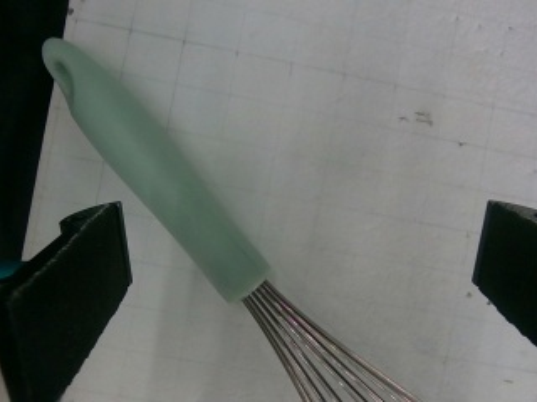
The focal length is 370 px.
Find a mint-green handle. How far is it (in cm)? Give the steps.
Location: (131, 141)
Opposite edges: (46, 42), (255, 286)
Apparent size = √((255 - 46)² + (286 - 42)²) = 321 px
Physical size ≈ 12.6 cm
Depth = focal length × physical size / apparent size = 370 × 12.6 / 321 = 14.5 cm
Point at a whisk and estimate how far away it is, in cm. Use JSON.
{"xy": [331, 376], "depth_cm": 15.9}
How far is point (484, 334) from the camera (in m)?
0.162
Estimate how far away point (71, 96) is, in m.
0.143
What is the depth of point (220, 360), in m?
0.156
